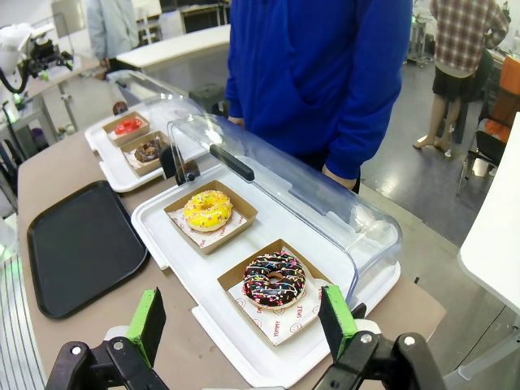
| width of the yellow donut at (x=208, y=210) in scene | 91 mm |
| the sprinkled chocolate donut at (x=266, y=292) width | 92 mm |
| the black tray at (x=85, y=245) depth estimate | 542 mm |
